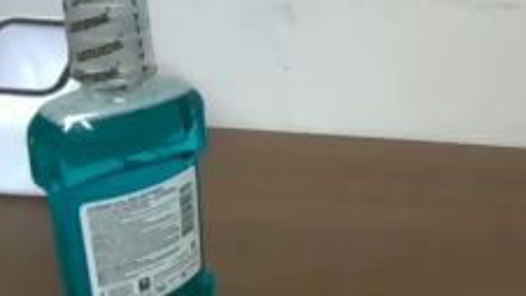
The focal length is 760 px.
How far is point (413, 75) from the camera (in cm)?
61.6
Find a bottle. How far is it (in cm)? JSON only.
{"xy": [117, 136], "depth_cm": 30.5}
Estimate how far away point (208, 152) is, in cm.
58.9
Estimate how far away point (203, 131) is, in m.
0.34
